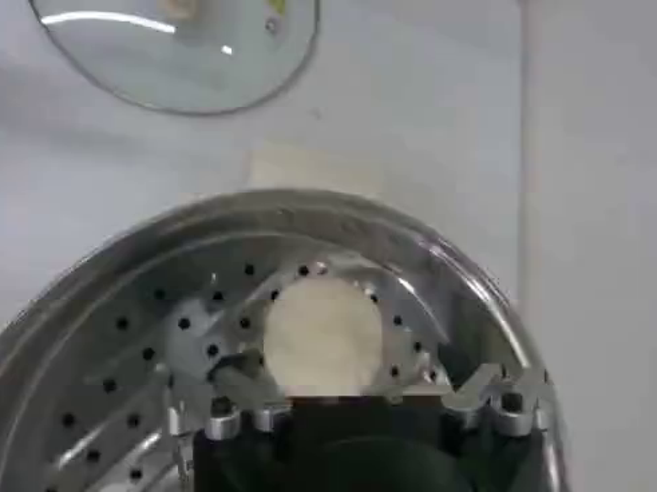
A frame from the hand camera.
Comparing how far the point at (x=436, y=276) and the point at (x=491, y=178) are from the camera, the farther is the point at (x=491, y=178).
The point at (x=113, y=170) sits 40 centimeters from the camera.
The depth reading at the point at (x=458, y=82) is 55 centimeters.
